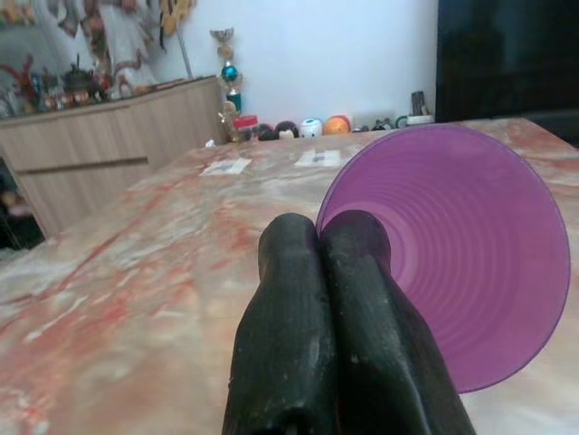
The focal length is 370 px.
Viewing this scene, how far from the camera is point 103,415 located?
0.890 ft

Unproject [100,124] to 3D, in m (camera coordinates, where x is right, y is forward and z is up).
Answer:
(-0.562, 1.086, 0.277)

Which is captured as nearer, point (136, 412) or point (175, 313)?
point (136, 412)

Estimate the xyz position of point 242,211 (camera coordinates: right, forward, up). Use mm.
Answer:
(-77, 587, 11)

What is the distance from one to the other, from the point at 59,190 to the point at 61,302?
0.999m

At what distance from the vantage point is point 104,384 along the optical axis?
29.8cm

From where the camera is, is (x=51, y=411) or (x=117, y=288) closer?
(x=51, y=411)

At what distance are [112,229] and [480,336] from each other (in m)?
0.597

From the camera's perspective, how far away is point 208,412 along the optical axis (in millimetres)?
261

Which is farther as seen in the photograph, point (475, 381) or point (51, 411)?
point (51, 411)

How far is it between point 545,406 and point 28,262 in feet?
2.045

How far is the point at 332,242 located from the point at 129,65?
4.800 ft

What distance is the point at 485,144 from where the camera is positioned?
11.1 cm

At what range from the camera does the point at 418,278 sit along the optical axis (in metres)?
0.151

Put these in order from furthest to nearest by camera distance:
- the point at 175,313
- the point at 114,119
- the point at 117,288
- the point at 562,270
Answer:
the point at 114,119 → the point at 117,288 → the point at 175,313 → the point at 562,270

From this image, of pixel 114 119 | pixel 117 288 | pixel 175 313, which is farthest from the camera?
pixel 114 119

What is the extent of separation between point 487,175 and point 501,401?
0.193 metres

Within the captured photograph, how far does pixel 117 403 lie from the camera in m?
0.279

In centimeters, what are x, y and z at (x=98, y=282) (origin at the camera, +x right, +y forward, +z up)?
(-23.5, 44.9, -7.8)

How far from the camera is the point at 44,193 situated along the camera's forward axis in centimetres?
127.5

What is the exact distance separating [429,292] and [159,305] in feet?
1.032

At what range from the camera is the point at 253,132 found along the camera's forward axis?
55.01 inches

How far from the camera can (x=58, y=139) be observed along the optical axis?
1158 mm
